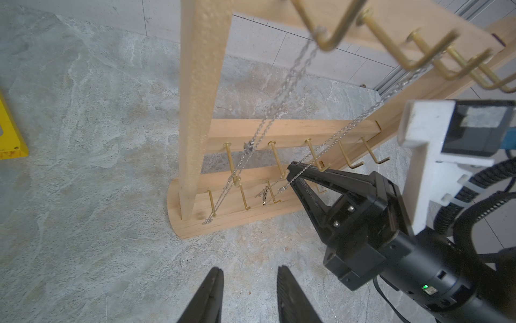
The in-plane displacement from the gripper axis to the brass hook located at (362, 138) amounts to 12 cm to the right and 3 cm up.
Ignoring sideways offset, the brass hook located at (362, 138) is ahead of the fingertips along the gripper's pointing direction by 12 cm.
